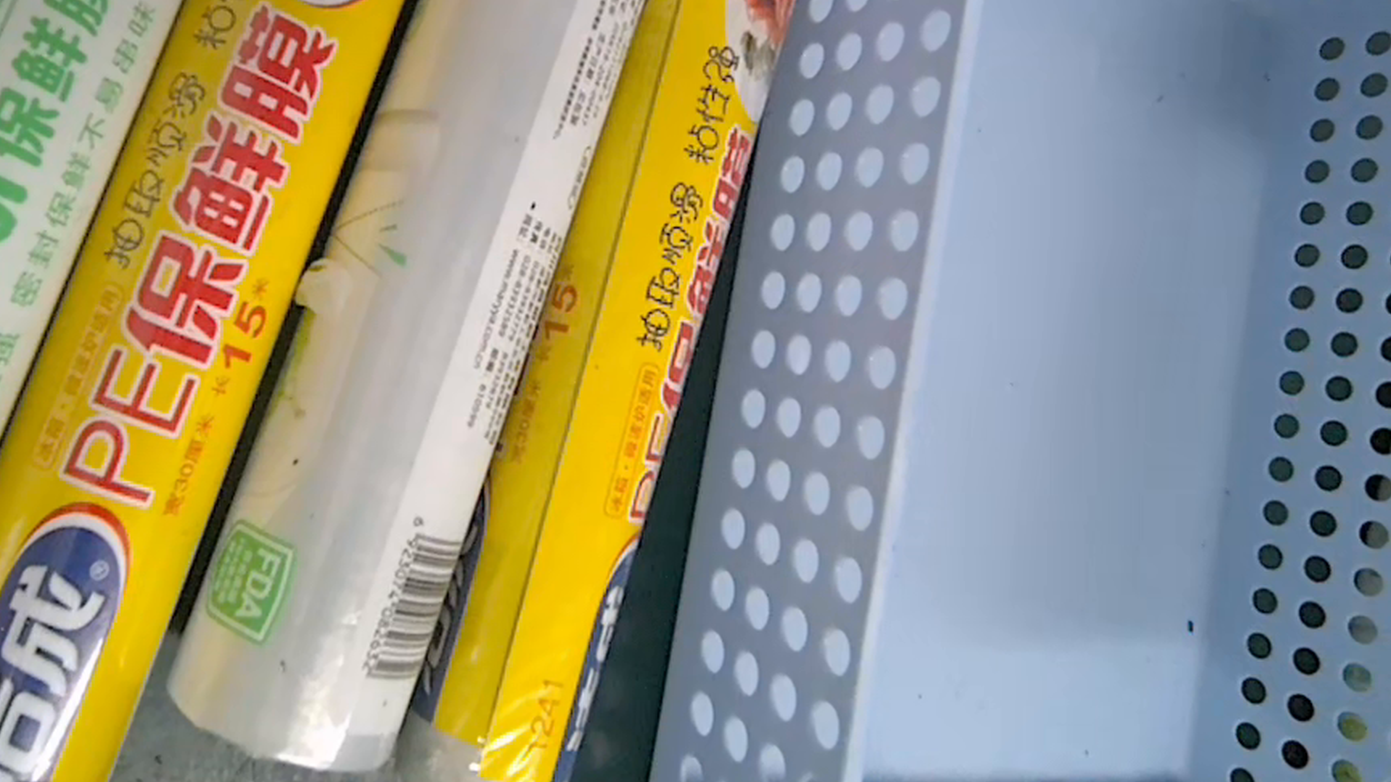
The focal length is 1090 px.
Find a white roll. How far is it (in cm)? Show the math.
Pixel: (425, 292)
Opposite edges: (409, 33), (609, 100)
Span in pixels = √((609 − 409)² + (100 − 33)²) = 211 px
True span ≈ 4.5 cm
Depth = focal length × true span ÷ span in pixels = 1090 × 4.5 ÷ 211 = 23.2 cm
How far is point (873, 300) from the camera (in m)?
0.26
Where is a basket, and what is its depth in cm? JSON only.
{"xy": [1100, 512], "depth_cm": 37.4}
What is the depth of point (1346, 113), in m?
0.40
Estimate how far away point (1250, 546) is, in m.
0.40
